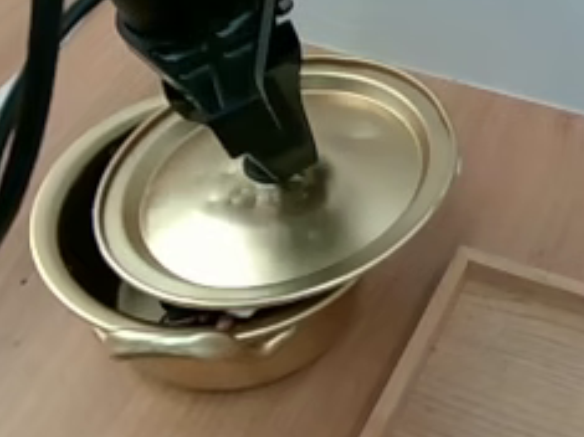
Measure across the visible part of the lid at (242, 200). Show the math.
Real size ~ 16.8 cm
Edges: (102, 252), (449, 125)
Apparent size = sqrt((449 - 102)**2 + (252 - 125)**2) = 370 px
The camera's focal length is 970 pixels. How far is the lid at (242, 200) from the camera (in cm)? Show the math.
Distance = focal length * real size / apparent size = 970 * 16.8 / 370 = 44.0 cm
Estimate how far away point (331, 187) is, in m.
0.446
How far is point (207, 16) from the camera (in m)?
0.351
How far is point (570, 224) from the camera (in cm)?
54.0
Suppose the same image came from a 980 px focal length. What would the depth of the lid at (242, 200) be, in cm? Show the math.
Distance = focal length * real size / apparent size = 980 * 16.8 / 370 = 44.5 cm
